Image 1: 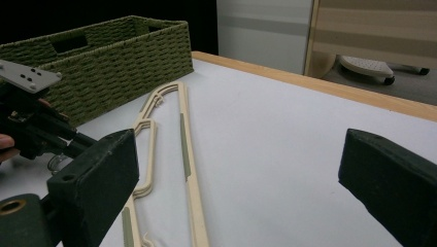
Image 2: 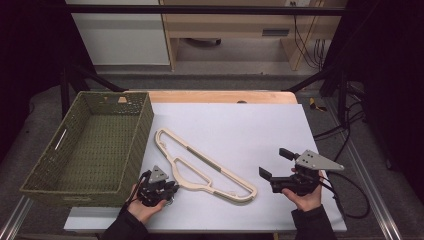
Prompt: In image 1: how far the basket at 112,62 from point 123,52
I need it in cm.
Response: 2.7 cm

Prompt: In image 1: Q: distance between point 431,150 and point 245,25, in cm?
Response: 150.4 cm

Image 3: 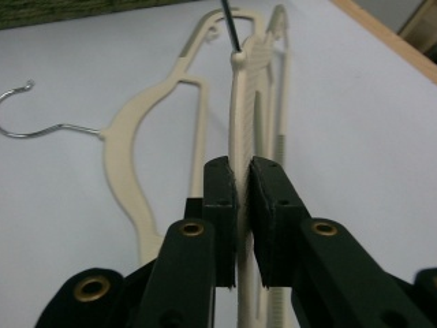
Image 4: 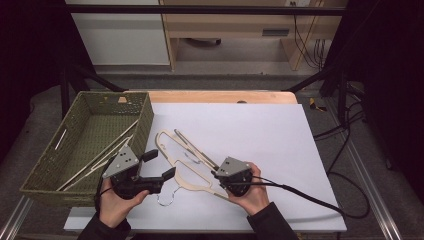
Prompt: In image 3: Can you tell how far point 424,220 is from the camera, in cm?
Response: 23.5 cm

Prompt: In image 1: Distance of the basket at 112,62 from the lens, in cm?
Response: 42.3 cm

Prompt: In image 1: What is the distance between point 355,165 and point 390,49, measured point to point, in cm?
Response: 142.8 cm

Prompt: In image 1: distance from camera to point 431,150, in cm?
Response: 29.2 cm

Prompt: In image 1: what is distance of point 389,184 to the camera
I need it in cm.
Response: 7.2 cm

